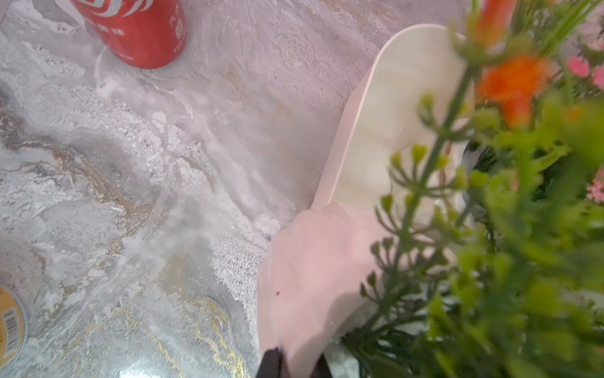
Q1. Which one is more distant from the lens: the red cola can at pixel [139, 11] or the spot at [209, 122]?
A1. The spot at [209, 122].

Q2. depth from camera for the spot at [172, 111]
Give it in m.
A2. Roughly 0.239 m.

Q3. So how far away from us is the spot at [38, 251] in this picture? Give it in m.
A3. Roughly 0.211 m.

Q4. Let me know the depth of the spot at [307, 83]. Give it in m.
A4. Roughly 0.265 m.

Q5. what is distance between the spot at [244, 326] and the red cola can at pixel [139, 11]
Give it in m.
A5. Roughly 0.227 m.

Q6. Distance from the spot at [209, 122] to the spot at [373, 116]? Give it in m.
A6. Roughly 0.151 m.

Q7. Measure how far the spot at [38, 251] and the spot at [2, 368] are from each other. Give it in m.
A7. Roughly 0.078 m.

